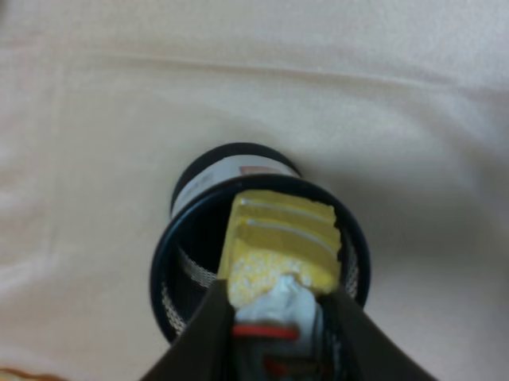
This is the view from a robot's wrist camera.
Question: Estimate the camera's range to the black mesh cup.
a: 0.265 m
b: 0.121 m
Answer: a: 0.265 m

